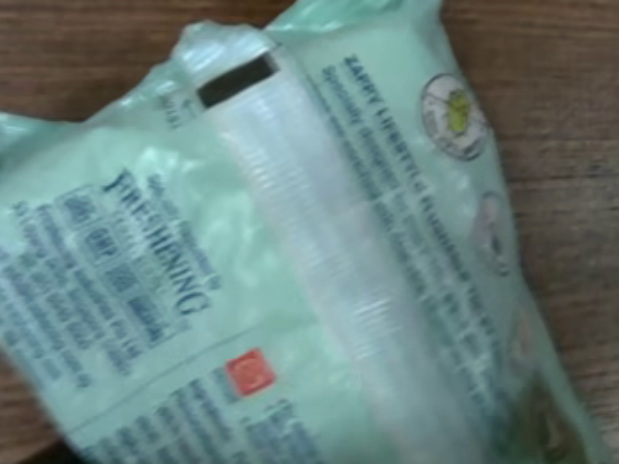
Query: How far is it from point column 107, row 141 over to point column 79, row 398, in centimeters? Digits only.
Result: 3.0
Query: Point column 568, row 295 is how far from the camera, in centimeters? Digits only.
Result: 11.7
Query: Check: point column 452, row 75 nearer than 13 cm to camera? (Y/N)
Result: Y
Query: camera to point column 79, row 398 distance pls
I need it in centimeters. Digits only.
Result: 7.4
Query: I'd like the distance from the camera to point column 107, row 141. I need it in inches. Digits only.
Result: 2.9
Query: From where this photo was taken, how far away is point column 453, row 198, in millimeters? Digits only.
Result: 77
